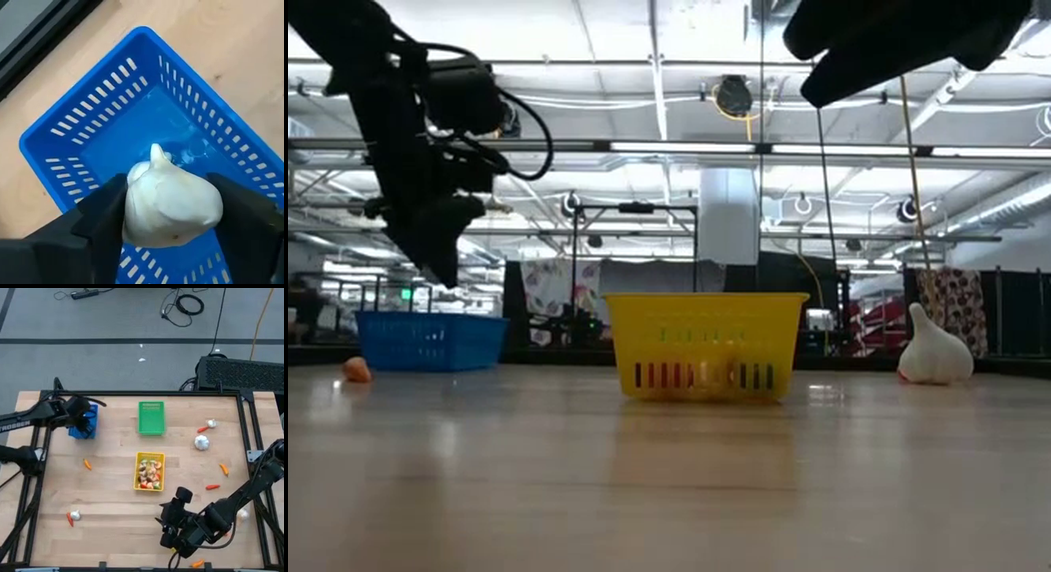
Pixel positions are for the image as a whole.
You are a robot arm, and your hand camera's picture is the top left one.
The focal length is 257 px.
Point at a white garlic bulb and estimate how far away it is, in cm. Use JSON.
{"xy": [168, 201], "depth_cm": 8.1}
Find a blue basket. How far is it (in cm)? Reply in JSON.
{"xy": [124, 118], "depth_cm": 21.0}
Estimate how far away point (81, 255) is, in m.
0.053
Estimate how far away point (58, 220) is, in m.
0.067
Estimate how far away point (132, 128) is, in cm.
20.8
